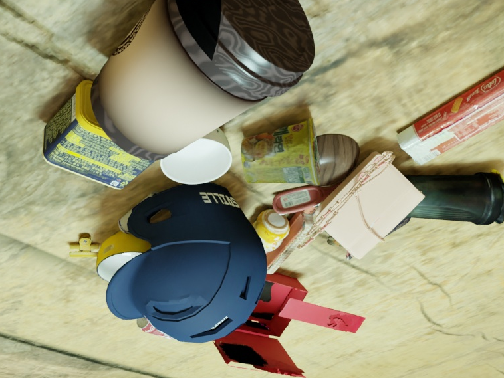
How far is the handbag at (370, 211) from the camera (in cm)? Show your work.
Edge pixels: (300, 245), (392, 153)
True span: about 20.5 cm
Apparent span = sqrt((392 - 300)^2 + (245 - 153)^2) = 130 px
Focal length: about 610 px
Distance from the camera = focal length * true span / apparent span = 610 * 20.5 / 130 = 96.2 cm
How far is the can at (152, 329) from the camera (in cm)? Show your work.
Edge pixels: (142, 317), (171, 339)
True span: about 8.0 cm
Apparent span = sqrt((171 - 142)^2 + (339 - 317)^2) = 36 px
Distance from the camera = focal length * true span / apparent span = 610 * 8.0 / 36 = 135.6 cm
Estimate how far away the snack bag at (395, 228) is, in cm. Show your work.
Edge pixels: (345, 257), (410, 219)
True span: about 14.3 cm
Apparent span = sqrt((410 - 345)^2 + (257 - 219)^2) = 75 px
Distance from the camera = focal length * true span / apparent span = 610 * 14.3 / 75 = 116.3 cm
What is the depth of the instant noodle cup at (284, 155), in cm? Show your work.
Edge pixels: (241, 152), (317, 152)
True span: about 11.4 cm
Apparent span = 317 - 241 = 76 px
Distance from the camera = focal length * true span / apparent span = 610 * 11.4 / 76 = 91.5 cm
